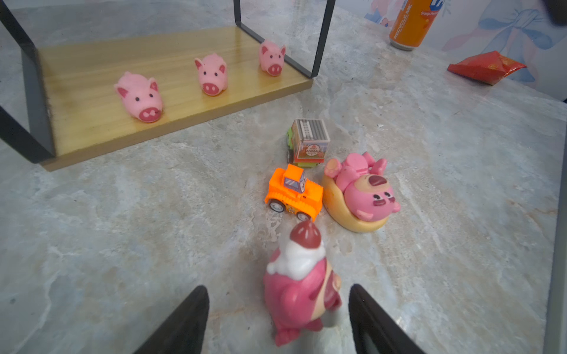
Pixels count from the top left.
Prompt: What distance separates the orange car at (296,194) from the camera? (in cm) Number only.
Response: 14.9

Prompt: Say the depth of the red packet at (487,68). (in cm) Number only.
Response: 33.9

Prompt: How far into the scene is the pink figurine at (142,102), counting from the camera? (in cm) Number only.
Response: 17.4

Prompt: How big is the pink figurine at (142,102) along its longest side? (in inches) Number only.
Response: 2.0

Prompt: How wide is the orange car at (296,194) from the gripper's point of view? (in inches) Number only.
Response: 1.6

